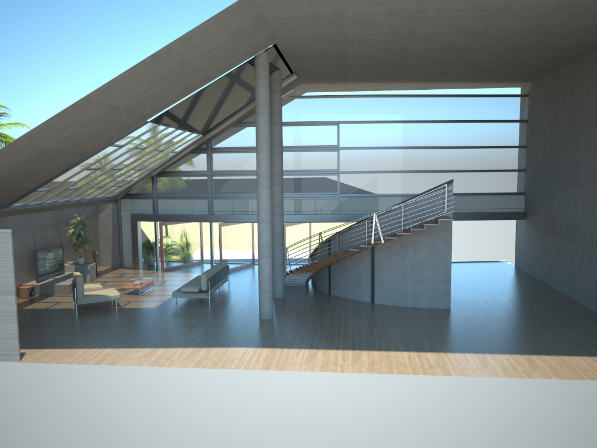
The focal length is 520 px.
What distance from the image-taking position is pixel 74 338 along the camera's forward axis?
12.3 metres

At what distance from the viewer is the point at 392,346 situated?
11492 millimetres

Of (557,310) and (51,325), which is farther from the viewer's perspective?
(557,310)

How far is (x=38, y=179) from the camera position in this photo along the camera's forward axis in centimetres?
1353

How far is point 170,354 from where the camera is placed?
11084mm

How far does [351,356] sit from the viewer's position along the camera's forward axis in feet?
35.6

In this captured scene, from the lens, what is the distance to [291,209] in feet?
64.9

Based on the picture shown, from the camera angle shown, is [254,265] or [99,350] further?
[254,265]

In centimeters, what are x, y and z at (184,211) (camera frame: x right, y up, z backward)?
(-452, 50, -2050)

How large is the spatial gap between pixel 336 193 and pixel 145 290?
7726 millimetres

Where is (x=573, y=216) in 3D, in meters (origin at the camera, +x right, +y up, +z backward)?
(8.26, 0.24, -15.53)

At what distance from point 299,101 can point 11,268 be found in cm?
1193

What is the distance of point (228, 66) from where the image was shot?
12.8 metres

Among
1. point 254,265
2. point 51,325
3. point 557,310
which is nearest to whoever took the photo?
point 51,325

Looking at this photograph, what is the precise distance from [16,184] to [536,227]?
54.9 feet

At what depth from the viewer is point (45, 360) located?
10849 mm

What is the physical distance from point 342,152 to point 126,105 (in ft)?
31.4

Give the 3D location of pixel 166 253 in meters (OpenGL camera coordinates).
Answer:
(-5.27, -1.17, -20.62)

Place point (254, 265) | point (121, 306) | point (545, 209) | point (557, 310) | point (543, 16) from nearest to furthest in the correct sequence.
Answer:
point (543, 16) → point (557, 310) → point (121, 306) → point (545, 209) → point (254, 265)

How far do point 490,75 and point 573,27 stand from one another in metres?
5.90

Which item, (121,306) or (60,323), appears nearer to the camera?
(60,323)

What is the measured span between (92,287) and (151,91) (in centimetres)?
671

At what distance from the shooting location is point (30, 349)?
11550 mm
